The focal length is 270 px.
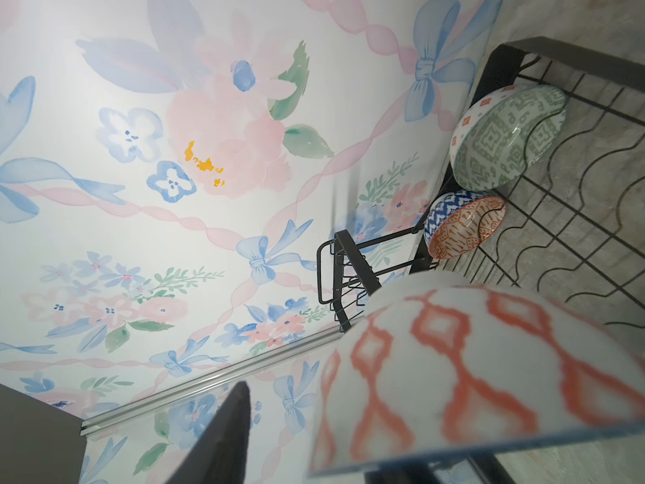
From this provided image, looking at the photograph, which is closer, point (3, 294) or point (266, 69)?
point (266, 69)

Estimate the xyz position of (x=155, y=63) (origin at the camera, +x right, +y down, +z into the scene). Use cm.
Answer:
(-17.9, -17.9, 27.7)

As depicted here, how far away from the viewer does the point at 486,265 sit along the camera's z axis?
452 mm

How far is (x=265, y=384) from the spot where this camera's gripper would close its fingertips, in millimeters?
798

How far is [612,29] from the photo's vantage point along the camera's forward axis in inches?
10.76

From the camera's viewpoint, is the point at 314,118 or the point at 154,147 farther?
the point at 314,118

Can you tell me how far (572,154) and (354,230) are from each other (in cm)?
34.8

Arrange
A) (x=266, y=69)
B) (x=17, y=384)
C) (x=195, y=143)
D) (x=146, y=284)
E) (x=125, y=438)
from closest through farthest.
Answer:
(x=266, y=69), (x=195, y=143), (x=146, y=284), (x=17, y=384), (x=125, y=438)

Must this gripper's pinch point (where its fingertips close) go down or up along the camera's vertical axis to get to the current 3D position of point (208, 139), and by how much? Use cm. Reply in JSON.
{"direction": "up", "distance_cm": 17.8}

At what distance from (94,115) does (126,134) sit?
0.109ft

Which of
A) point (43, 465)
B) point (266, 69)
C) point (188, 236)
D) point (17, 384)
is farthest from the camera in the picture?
point (43, 465)

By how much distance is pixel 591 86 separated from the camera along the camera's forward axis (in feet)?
0.911

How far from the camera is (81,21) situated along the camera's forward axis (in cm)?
23.6

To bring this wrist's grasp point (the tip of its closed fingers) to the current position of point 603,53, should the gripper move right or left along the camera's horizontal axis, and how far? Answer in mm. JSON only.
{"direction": "right", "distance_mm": 241}

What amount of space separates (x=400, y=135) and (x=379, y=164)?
0.178ft

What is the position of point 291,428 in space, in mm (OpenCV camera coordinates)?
(-86, 472, 727)

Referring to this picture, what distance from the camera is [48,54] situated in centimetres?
24.1

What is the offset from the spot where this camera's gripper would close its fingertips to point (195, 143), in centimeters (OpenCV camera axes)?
(-16.1, -17.2, 25.3)

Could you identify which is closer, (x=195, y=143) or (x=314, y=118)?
(x=195, y=143)

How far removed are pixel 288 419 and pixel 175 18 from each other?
82.1 centimetres

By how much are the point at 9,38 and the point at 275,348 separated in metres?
0.785

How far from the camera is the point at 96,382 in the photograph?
0.626 meters

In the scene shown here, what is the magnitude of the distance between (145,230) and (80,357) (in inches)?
15.01

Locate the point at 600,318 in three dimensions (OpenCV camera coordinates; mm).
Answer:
(306, 79, 324)

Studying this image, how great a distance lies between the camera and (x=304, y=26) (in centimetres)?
30.7

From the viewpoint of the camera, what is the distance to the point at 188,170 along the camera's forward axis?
36.8cm

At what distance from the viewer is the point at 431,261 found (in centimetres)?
57.1
